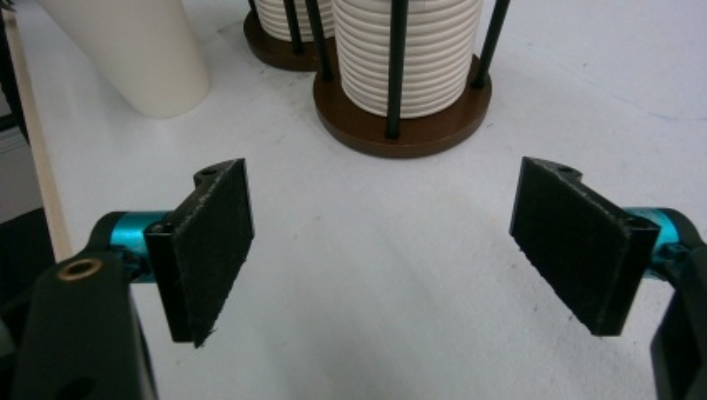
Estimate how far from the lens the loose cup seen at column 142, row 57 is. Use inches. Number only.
8
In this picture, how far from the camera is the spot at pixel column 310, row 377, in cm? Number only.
14
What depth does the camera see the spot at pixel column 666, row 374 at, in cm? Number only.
6
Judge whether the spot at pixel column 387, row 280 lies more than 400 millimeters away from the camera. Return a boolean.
False
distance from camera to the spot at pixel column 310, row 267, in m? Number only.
0.17
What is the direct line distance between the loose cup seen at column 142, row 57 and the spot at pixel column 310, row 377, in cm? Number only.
19
